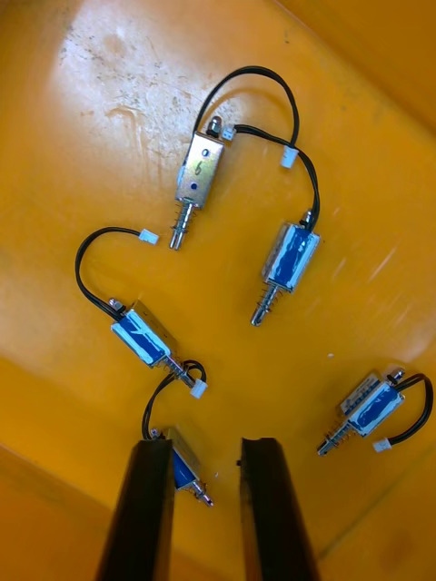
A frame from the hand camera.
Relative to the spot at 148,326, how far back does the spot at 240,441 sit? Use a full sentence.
From the viewpoint, the spot at 240,441 is farther than the spot at 148,326 by approximately 2.8 cm.
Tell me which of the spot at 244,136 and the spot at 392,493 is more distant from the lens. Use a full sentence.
Between the spot at 244,136 and the spot at 392,493, the greater distance from the camera belongs to the spot at 392,493.
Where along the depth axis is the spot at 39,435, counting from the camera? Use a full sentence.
The image puts the spot at 39,435 at a depth of 20.3 cm.
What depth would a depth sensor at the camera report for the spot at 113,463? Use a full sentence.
The spot at 113,463 is at a depth of 20.6 cm.
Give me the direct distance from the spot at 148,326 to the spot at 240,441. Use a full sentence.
The direct distance between the spot at 148,326 and the spot at 240,441 works out to 8.8 cm.
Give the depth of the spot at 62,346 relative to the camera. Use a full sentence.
The distance from the camera to the spot at 62,346 is 19.0 cm.
